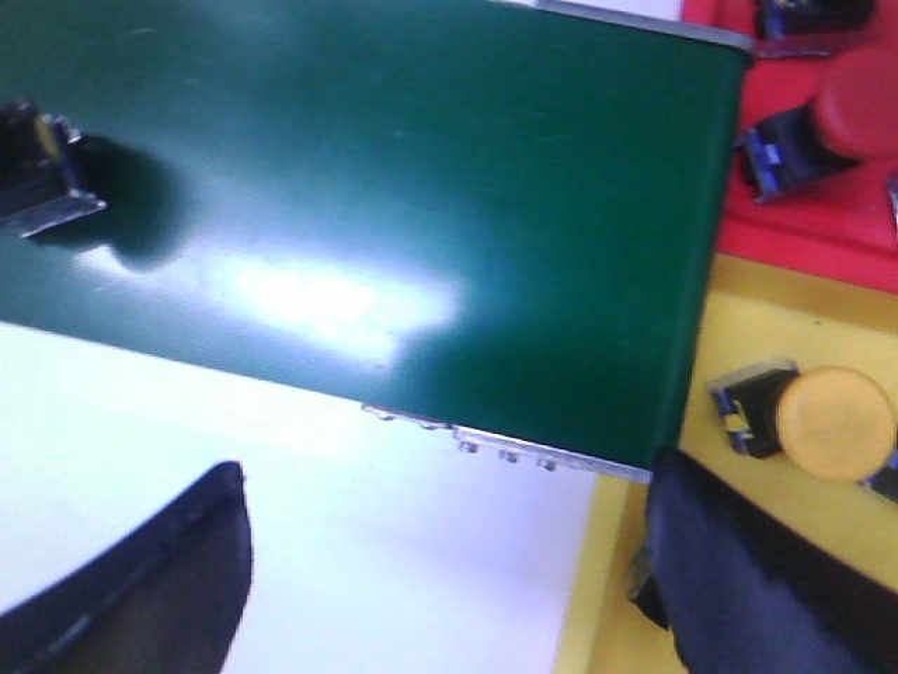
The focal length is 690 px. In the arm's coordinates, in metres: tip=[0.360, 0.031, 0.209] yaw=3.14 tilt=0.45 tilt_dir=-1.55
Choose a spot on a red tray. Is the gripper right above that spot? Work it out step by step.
Red tray: pixel (831, 230)
Where the gripper would land: (464, 447)
Gap right in the image ≈ 0.161 m
Gap up in the image ≈ 0.084 m
Image right, in the arm's axes = (cos(yaw), sin(yaw)) = (cos(3.14), sin(3.14)) = (-1.000, 0.002)
Image up, in the arm's axes = (-sin(yaw), cos(yaw)) = (-0.002, -1.000)
Move = gap right * image right + gap up * image up = 0.161 * (-1.000, 0.002) + 0.084 * (-0.002, -1.000) = (-0.161, -0.084) m
Target = tip + move = (0.360, 0.031) + (-0.161, -0.084) = (0.199, -0.053) m
Distance to move = sqrt((-0.161)^2 + (-0.084)^2) = 0.182 m
Lined up (within 0.02 m)? 0.182 >= 0.02, so no
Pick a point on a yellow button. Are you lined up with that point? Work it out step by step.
Yellow button: pixel (834, 413)
Where the gripper would land: (464, 447)
Gap right in the image ≈ 0.122 m
Gap up in the image ≈ 0.010 m
Image right, in the arm's axes = (cos(yaw), sin(yaw)) = (cos(3.14), sin(3.14)) = (-1.000, 0.002)
Image up, in the arm's axes = (-sin(yaw), cos(yaw)) = (-0.002, -1.000)
Move = gap right * image right + gap up * image up = 0.122 * (-1.000, 0.002) + 0.010 * (-0.002, -1.000) = (-0.122, -0.010) m
Target = tip + move = (0.360, 0.031) + (-0.122, -0.010) = (0.238, 0.021) m
Distance to move = sqrt((-0.122)^2 + (-0.010)^2) = 0.122 m
Lined up (within 0.02 m)? 0.122 >= 0.02, so no
